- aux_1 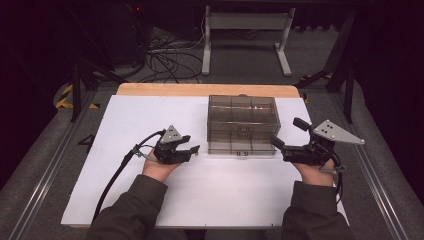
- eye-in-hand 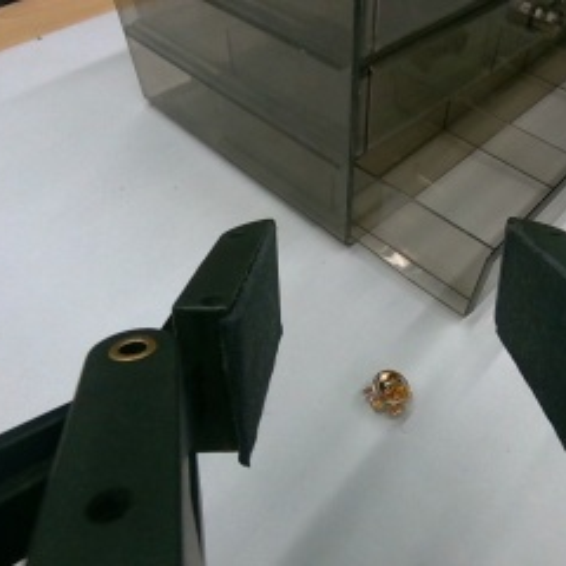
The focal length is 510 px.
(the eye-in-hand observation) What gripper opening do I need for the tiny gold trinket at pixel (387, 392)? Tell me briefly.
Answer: To fit around the tiny gold trinket at pixel (387, 392), the fingers should spread 0.013 m.
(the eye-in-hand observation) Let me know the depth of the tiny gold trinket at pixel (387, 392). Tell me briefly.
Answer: The range from the camera to the tiny gold trinket at pixel (387, 392) is 0.147 m.
